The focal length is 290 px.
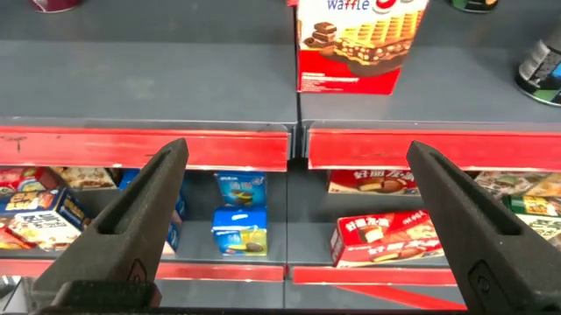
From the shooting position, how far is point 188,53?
1.114 feet

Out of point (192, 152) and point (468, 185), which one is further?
point (192, 152)

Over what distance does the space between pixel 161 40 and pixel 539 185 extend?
71.5 cm

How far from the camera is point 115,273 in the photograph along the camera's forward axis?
2.68 inches

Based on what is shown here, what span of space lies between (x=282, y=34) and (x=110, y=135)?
22.9 centimetres

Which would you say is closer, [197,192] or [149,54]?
[149,54]

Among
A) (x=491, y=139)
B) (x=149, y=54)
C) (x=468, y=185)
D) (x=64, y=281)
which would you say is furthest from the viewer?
(x=149, y=54)

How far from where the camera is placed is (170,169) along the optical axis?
10.5 centimetres

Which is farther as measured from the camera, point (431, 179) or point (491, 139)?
point (491, 139)

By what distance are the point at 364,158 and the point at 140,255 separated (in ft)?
0.73

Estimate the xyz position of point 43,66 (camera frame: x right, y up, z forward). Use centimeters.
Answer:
(-27.4, 10.5, 33.3)

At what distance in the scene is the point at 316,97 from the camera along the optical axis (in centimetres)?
27.9

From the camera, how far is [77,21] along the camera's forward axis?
1.309 ft

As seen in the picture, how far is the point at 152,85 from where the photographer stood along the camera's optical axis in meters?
0.30

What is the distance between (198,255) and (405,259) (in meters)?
0.40

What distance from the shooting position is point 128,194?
0.09 metres

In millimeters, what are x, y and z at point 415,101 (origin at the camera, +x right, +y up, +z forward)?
(130, 52, 273)

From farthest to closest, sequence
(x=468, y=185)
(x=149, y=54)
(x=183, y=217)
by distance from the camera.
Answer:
(x=183, y=217)
(x=149, y=54)
(x=468, y=185)

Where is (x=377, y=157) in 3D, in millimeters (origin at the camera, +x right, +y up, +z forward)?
(92, -1, 268)

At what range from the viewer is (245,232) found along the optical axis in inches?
18.53

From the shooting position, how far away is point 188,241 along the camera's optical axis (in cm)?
57.3

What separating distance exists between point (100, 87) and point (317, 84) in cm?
23.2

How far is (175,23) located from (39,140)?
0.23 metres
